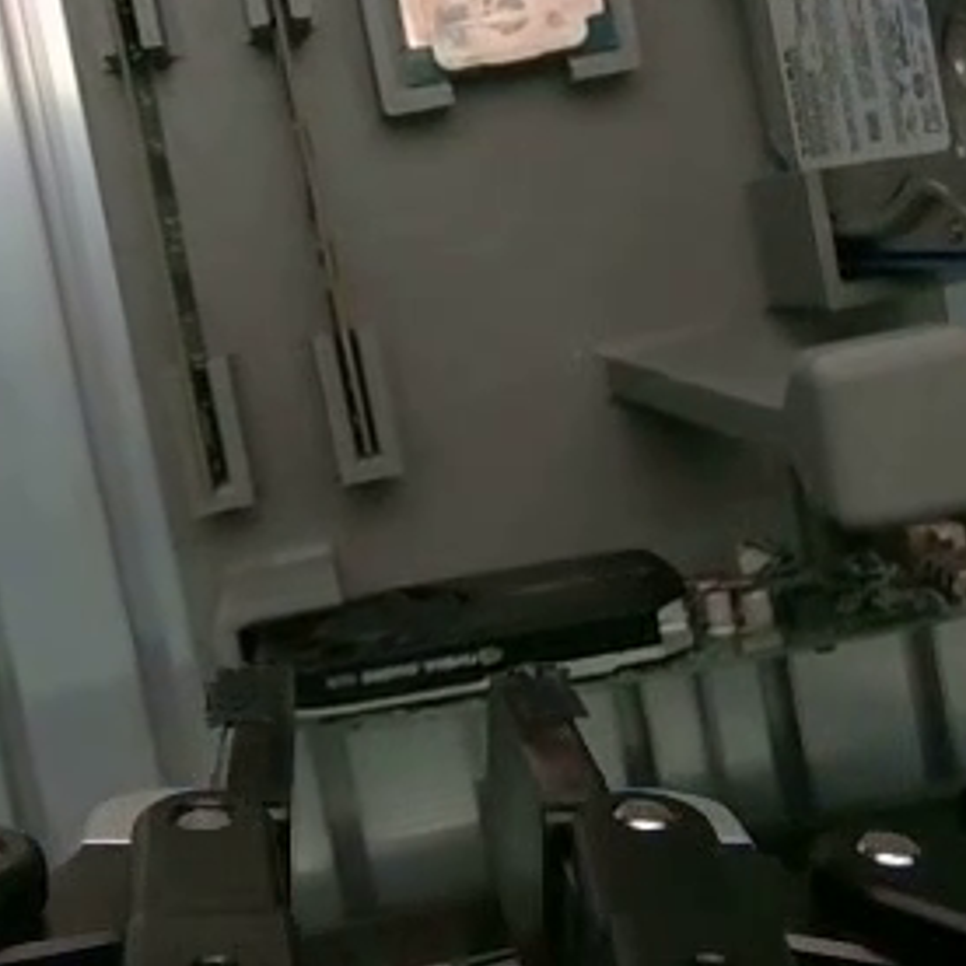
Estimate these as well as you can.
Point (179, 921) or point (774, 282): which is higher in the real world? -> Point (179, 921)
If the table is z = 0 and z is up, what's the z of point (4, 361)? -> Approximately 0.0 cm
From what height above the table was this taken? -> Approximately 35.6 cm
